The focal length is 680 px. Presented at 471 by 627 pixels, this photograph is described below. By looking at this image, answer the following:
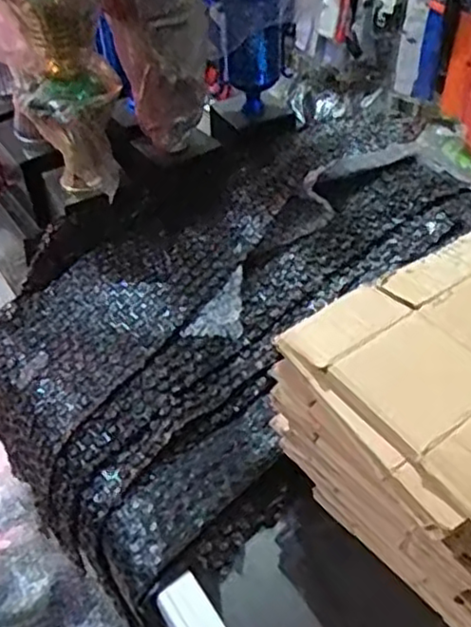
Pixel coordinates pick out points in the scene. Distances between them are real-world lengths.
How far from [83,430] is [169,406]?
2.88 inches

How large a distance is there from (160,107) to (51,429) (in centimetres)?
31.4

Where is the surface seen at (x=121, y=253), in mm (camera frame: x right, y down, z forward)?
(-113, -60, 668)

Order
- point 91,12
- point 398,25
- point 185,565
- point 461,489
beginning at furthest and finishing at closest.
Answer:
1. point 398,25
2. point 91,12
3. point 185,565
4. point 461,489

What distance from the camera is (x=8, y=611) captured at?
101.0 centimetres

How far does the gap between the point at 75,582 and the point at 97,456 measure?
1.897 feet

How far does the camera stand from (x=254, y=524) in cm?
51.4

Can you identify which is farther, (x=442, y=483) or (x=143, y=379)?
(x=143, y=379)

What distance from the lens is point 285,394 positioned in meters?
0.454

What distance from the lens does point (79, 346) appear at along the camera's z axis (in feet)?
1.999

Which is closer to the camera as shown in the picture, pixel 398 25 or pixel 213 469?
pixel 213 469

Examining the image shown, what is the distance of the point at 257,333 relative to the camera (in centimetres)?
58.4

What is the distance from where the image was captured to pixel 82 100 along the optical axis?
0.607m

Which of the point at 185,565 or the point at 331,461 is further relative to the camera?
the point at 185,565

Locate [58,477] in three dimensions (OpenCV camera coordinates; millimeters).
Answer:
(-141, 129, 552)

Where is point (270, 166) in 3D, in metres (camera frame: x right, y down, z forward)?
(0.037, -0.158, 0.722)

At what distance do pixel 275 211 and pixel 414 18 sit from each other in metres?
1.866

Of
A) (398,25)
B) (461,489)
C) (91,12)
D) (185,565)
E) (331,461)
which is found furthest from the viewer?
(398,25)

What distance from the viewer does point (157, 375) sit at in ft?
1.886

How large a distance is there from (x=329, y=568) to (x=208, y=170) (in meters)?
0.399

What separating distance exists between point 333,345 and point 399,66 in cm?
218.5

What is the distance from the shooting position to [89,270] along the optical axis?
0.660 m

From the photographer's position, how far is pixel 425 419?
0.386 m
